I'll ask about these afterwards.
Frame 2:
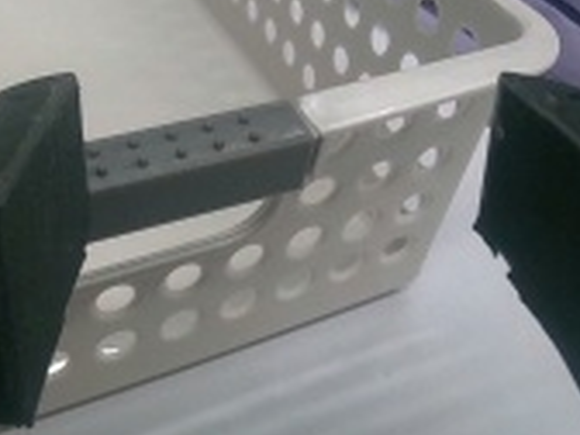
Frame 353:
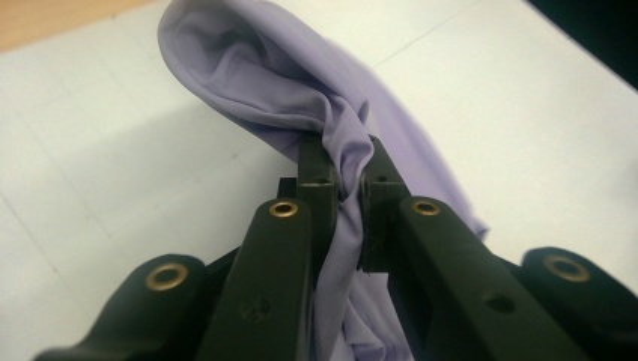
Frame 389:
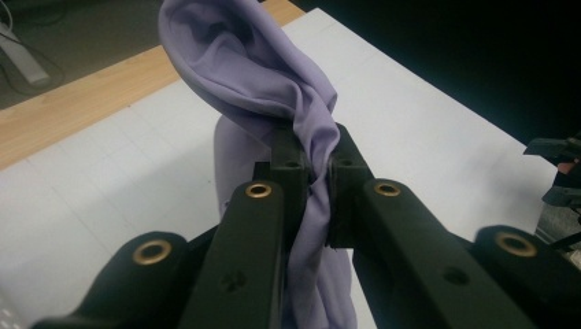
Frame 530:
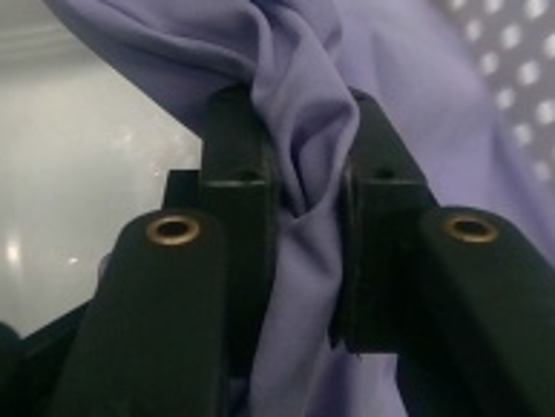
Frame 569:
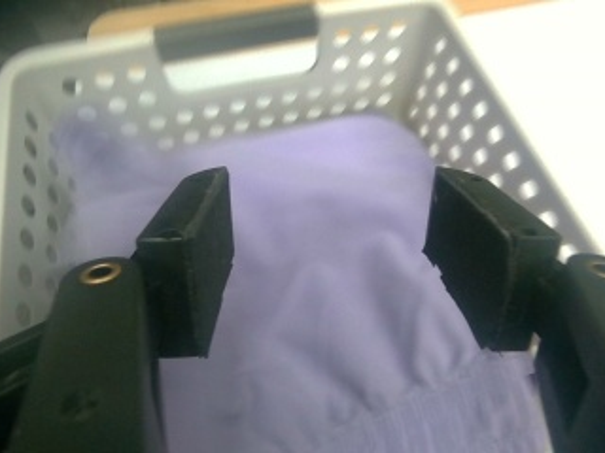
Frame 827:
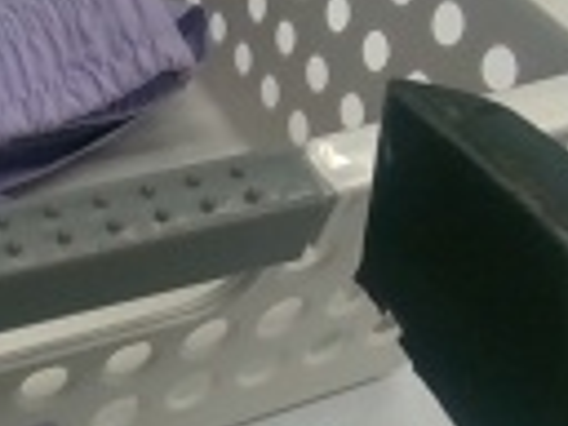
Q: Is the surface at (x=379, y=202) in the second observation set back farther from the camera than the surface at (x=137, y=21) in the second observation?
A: No.
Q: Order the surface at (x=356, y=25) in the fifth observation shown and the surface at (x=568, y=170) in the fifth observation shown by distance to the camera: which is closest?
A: The surface at (x=356, y=25) in the fifth observation shown.
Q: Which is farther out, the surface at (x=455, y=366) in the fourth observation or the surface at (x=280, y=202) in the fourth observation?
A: The surface at (x=280, y=202) in the fourth observation.
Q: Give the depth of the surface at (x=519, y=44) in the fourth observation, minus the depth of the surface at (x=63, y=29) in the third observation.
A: -1.117 meters.
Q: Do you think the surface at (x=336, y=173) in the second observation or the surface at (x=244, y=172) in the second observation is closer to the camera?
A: The surface at (x=336, y=173) in the second observation.
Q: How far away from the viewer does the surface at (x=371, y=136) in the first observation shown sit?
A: 0.152 meters.
